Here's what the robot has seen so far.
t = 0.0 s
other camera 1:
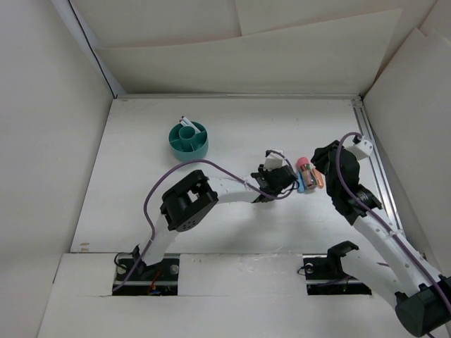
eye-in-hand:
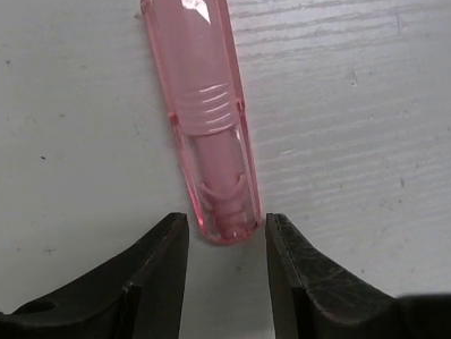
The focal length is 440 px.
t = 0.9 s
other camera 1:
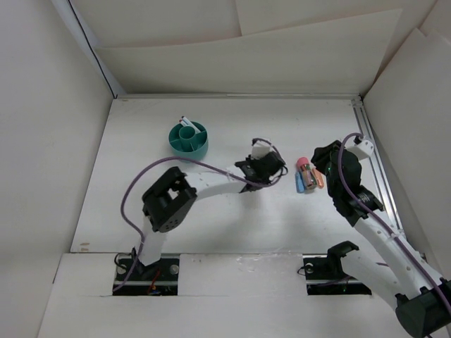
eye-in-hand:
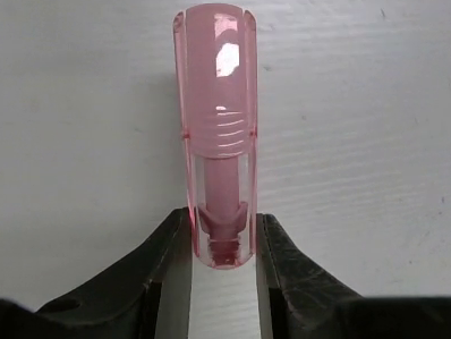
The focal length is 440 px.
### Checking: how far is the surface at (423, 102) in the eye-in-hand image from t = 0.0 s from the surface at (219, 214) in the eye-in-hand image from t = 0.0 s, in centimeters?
8.0

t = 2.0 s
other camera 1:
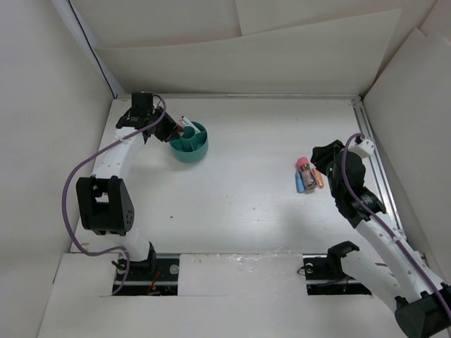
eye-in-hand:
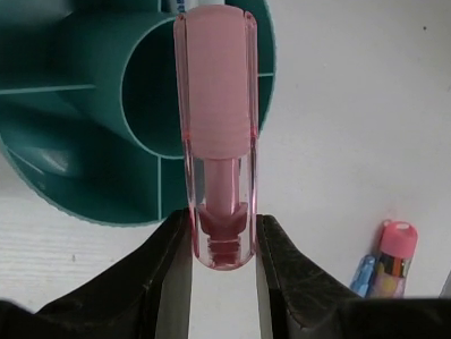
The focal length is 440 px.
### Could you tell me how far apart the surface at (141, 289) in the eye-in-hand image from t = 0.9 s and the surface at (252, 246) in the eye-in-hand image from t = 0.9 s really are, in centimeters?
7.2

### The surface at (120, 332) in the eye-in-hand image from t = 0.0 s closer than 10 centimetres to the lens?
yes

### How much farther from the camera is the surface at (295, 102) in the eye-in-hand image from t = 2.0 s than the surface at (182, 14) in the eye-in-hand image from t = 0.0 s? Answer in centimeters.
26.5

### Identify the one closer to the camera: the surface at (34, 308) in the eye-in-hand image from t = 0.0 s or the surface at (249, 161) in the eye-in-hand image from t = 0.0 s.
surface at (34, 308) in the eye-in-hand image from t = 0.0 s

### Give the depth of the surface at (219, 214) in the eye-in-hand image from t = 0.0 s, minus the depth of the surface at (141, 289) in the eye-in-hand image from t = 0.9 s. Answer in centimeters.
6.2

